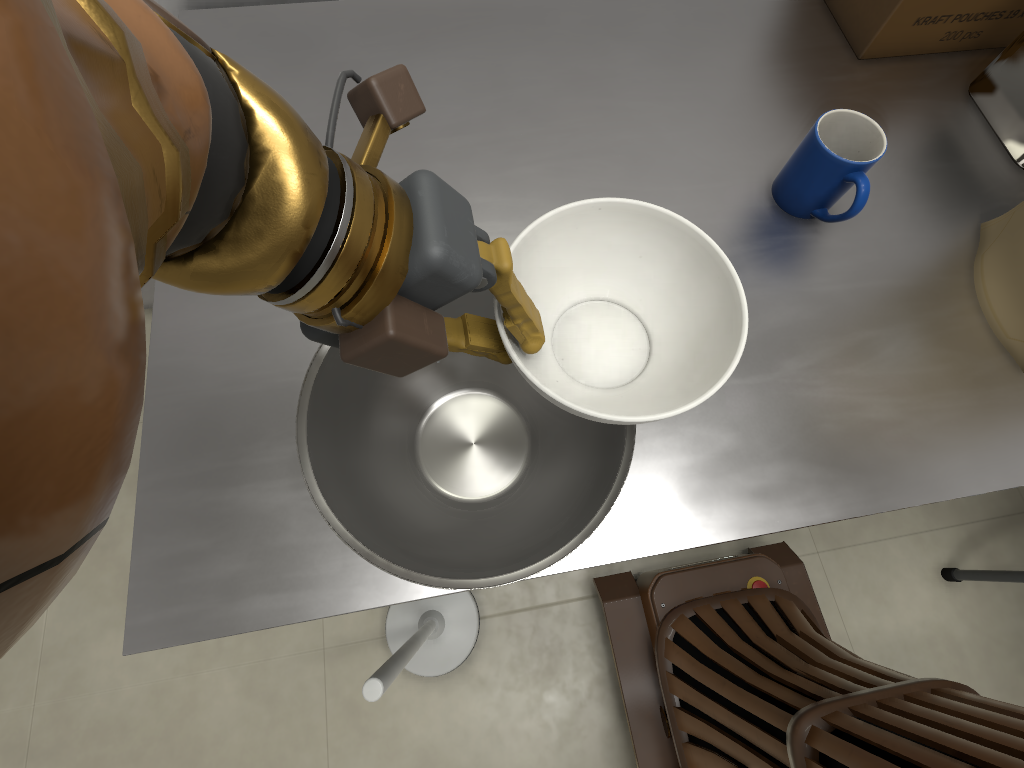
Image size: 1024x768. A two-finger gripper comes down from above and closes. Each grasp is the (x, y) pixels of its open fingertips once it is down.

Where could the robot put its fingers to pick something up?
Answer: [[793, 143], [869, 174]]

